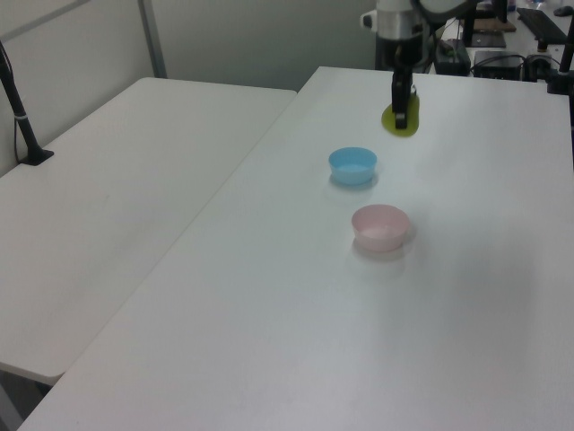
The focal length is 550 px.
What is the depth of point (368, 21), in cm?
101.8
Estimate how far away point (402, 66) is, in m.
1.00
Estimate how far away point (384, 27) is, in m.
0.97
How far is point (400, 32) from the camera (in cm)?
95.7
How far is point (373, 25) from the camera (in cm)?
100.0
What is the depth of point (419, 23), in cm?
95.6
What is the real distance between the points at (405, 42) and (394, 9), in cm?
7.6
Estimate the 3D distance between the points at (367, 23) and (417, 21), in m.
0.11
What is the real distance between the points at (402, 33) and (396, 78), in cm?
8.6
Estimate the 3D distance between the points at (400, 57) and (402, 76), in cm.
3.6
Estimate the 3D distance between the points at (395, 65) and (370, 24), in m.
0.09
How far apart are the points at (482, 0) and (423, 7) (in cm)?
8.4
